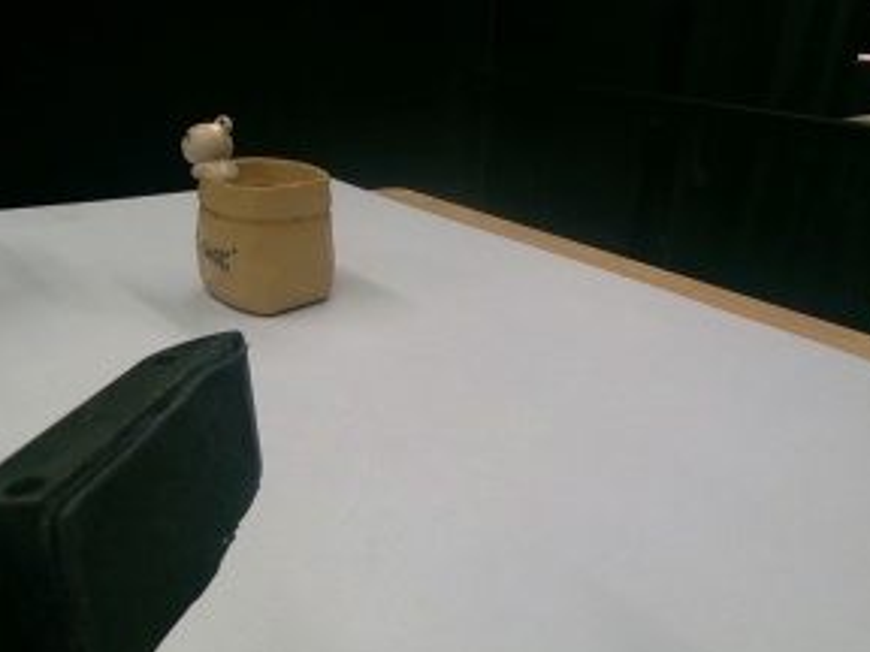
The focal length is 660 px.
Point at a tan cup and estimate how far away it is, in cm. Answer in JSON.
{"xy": [264, 233], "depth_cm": 36.1}
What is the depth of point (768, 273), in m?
1.87
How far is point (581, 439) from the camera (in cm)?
29.1
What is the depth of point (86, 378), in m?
0.30
